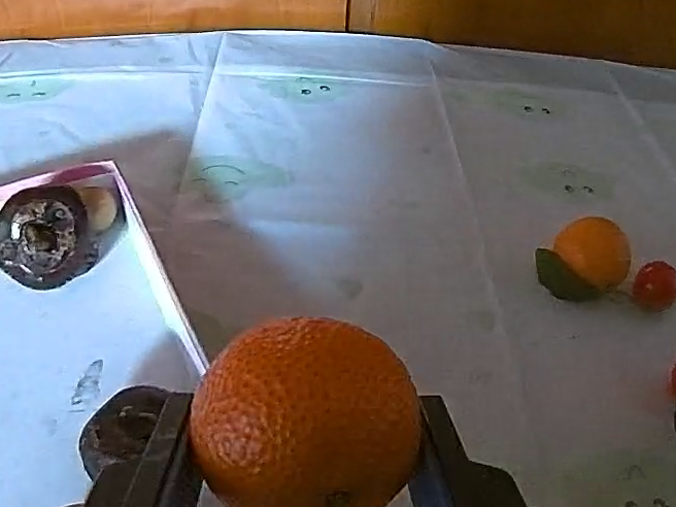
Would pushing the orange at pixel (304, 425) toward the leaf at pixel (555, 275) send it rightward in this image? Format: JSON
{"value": "yes"}

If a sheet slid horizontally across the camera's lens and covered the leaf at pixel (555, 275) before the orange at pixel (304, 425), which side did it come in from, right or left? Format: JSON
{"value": "right"}

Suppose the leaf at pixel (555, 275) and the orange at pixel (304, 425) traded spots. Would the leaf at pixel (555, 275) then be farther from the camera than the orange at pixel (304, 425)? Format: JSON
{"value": "no"}

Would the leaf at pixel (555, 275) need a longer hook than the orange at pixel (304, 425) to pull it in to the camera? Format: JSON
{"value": "yes"}

